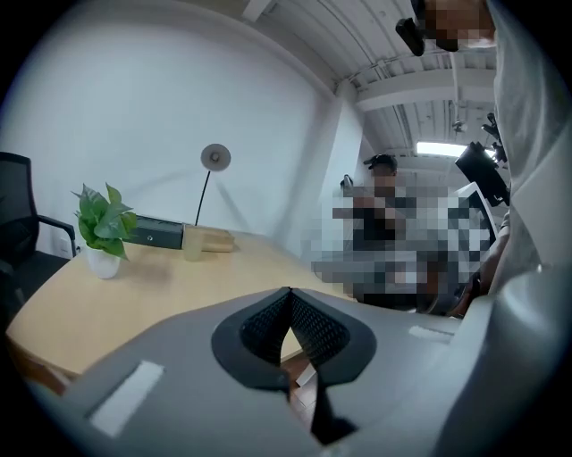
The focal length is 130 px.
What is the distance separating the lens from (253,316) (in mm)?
65

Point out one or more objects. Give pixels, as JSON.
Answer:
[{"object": "potted plant", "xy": [104, 227]}, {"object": "bare tabletop", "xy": [134, 290]}]

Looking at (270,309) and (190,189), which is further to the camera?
(190,189)

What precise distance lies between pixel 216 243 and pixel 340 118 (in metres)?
1.68

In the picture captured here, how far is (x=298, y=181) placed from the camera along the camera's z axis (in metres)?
1.35

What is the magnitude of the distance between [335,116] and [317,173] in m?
0.74

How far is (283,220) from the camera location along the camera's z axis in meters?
1.35

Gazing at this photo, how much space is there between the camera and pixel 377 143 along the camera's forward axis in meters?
2.21

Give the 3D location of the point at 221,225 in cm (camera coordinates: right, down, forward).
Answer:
(-52.5, -0.7, 100.0)

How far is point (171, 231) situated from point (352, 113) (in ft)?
6.84

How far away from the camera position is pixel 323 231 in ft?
4.58

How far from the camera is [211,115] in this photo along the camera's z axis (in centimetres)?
74.1

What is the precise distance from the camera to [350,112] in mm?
1264

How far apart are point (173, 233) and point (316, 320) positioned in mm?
584

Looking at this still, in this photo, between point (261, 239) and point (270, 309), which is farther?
point (261, 239)

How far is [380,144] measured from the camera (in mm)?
2273

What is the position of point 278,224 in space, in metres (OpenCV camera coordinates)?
(-0.092, -0.018, 1.321)

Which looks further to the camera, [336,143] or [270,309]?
[336,143]
